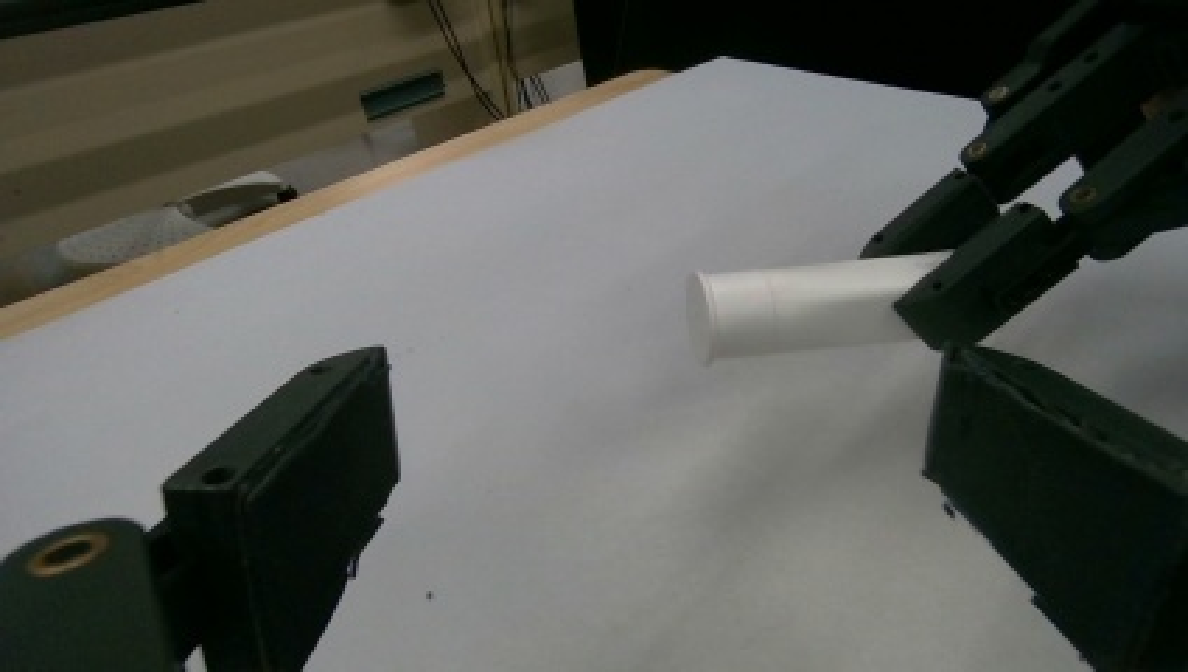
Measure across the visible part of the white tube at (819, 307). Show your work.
True size ≈ 2.1 cm
Edges: (816, 268), (823, 346)
Apparent size = √((823 − 816)² + (346 − 268)²) = 78 px
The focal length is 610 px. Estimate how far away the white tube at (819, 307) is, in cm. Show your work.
Depth = focal length × true size ÷ apparent size = 610 × 2.1 ÷ 78 = 16.4 cm
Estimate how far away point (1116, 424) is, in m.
0.065
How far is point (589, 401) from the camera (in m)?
0.234
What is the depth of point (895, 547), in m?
0.175
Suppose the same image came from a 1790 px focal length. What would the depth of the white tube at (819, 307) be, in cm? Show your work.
Depth = focal length × true size ÷ apparent size = 1790 × 2.1 ÷ 78 = 48.2 cm
